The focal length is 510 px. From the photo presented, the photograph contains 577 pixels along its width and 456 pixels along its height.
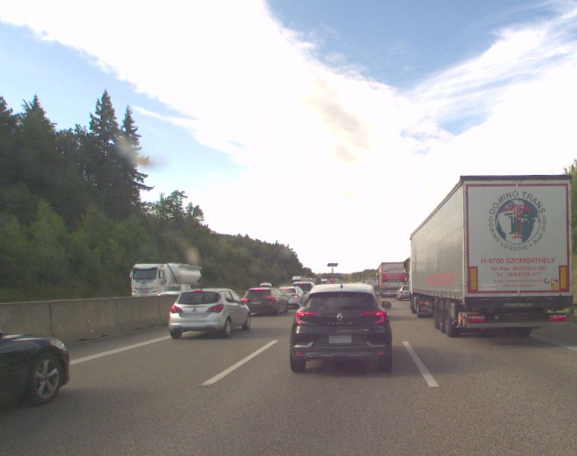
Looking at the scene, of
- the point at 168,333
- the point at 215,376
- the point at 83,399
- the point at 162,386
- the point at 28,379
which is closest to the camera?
the point at 28,379

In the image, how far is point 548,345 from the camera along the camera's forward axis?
11091mm

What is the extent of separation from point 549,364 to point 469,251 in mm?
3477

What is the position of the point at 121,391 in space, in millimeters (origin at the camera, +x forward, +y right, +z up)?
(7769, -2386, -2395)

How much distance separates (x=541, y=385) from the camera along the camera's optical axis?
22.5 ft

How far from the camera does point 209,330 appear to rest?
48.6 feet

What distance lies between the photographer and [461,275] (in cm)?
1135

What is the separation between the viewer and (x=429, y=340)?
13.1m

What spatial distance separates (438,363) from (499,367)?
1138 mm

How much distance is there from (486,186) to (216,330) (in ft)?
27.8

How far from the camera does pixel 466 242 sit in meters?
11.0

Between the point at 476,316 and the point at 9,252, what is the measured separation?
47.4 metres

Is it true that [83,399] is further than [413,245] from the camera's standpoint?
No

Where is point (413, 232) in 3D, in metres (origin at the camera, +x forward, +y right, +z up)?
(23.53, 6.03, -0.24)

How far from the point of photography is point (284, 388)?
7.48 meters

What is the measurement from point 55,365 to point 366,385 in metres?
4.31

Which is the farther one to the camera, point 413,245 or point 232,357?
point 413,245

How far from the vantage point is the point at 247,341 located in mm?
14080

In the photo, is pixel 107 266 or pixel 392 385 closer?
pixel 392 385

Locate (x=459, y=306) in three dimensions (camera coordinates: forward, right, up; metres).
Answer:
(11.40, 4.09, -1.82)

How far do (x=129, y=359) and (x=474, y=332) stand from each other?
9.78m

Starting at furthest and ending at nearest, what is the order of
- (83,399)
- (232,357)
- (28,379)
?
(232,357), (83,399), (28,379)

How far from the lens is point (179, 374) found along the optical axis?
356 inches
